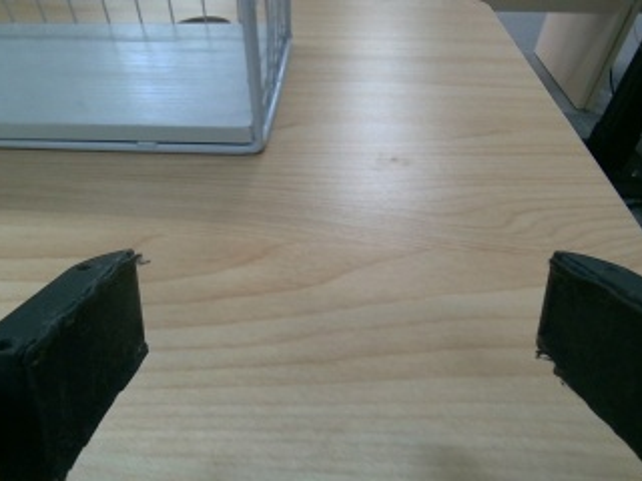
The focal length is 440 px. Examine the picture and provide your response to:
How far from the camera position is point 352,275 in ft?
0.54

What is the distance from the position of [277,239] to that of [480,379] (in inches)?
3.55

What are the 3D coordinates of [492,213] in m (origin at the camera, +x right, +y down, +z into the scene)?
(0.074, -0.012, 0.190)

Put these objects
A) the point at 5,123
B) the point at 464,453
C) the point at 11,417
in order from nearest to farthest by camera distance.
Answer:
1. the point at 11,417
2. the point at 464,453
3. the point at 5,123

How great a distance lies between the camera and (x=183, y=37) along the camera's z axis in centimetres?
29.6

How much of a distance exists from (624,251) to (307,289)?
0.13 m

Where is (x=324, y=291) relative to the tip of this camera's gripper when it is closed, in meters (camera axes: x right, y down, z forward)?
(-0.003, 0.010, 0.046)

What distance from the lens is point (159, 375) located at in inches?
5.27

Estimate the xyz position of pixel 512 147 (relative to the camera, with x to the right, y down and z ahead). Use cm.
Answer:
(9.8, -4.8, 22.8)

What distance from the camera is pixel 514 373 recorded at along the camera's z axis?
0.14 metres

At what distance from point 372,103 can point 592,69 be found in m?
1.75

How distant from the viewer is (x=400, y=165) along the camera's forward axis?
0.706ft

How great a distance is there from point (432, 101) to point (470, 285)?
14.3 centimetres

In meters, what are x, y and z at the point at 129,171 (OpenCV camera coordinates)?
(-0.095, -0.034, 0.211)

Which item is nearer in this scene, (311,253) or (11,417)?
(11,417)

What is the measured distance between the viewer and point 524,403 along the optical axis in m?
0.13

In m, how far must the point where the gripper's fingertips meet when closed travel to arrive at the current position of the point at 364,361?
0.04

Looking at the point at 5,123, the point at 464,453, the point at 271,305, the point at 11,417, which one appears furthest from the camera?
the point at 5,123

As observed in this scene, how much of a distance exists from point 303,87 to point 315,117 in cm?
3.9

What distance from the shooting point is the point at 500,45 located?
12.71 inches

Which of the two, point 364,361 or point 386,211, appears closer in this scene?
point 364,361

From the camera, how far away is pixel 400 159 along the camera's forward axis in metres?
0.22

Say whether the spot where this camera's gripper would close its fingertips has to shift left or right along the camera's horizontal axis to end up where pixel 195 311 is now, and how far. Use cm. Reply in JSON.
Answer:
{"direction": "left", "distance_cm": 4.9}

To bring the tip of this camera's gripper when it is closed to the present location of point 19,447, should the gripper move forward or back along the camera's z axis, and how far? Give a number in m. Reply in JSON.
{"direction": "back", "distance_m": 0.053}

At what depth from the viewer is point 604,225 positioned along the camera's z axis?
0.608 feet

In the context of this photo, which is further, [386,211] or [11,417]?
[386,211]

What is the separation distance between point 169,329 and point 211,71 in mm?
173
